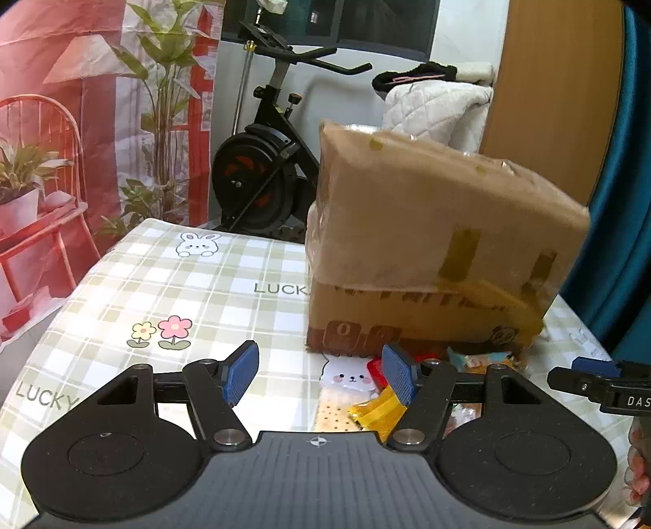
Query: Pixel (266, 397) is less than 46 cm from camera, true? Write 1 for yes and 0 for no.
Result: 1
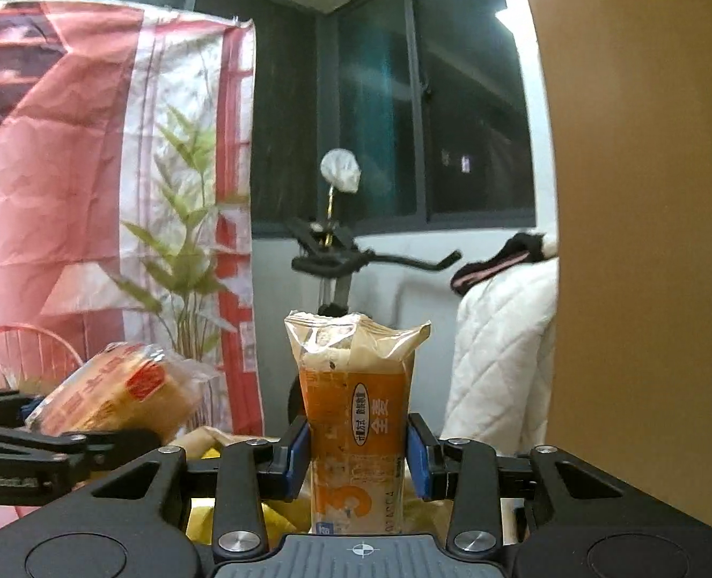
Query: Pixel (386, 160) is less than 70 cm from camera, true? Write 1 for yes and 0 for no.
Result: 0
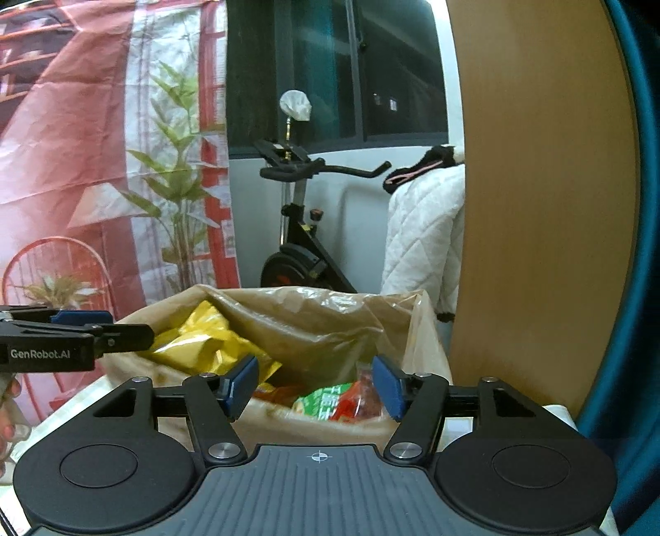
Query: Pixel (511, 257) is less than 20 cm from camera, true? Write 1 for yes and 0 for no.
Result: 0
